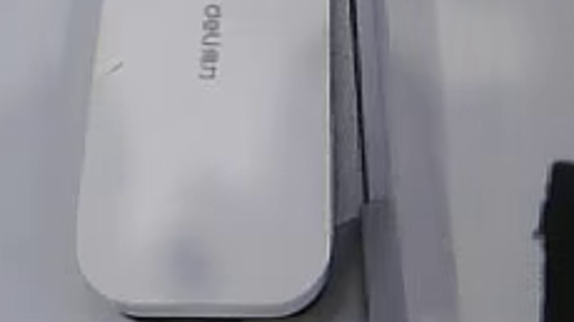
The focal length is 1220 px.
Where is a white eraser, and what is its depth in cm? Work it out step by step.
Pixel: (205, 170)
Endpoints: (91, 94), (328, 94)
Size in pixels = 328 - 91 = 237 px
Actual size ≈ 6.0 cm
Depth = focal length × actual size / size in pixels = 1220 × 6.0 / 237 = 30.9 cm
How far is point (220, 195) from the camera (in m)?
0.289
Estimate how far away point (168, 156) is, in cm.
29.6
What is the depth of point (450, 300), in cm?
31.1
